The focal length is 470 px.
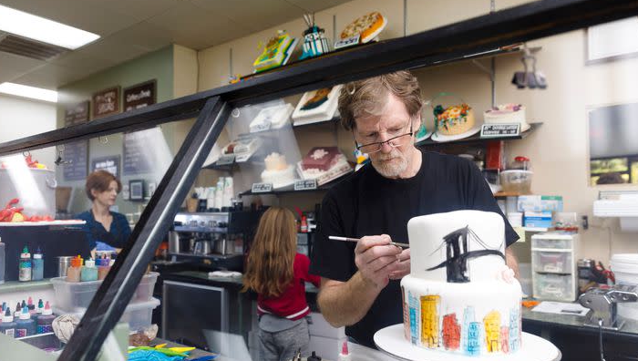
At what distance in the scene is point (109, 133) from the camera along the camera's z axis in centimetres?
127

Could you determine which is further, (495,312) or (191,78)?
(191,78)

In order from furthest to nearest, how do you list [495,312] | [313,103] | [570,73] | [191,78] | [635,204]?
[191,78] → [313,103] → [570,73] → [635,204] → [495,312]

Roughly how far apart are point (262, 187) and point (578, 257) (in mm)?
2291

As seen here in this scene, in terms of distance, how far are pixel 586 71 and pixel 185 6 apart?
322 cm

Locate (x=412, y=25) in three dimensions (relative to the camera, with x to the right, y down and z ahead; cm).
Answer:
(74, -122, 369)

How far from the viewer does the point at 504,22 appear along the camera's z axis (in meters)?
0.63

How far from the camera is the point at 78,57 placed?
5.40m

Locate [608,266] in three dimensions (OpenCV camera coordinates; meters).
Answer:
(1.69, 0.50, 2.74)

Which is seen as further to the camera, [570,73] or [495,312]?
[570,73]

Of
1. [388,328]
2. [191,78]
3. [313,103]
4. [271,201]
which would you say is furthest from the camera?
[191,78]

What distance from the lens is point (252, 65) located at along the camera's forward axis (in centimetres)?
476

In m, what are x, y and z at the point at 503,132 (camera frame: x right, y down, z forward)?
(1.11, -0.29, 2.81)

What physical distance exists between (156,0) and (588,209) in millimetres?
3679

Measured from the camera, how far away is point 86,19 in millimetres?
4414

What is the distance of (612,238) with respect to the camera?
2.75 m

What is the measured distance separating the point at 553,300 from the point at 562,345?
43 cm

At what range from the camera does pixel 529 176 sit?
2.95 m

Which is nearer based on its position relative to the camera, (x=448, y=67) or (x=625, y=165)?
(x=625, y=165)

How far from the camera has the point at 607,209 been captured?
2524 mm

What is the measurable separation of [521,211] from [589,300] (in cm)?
91

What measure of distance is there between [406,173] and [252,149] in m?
1.17

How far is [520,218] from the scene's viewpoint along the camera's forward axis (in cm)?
289
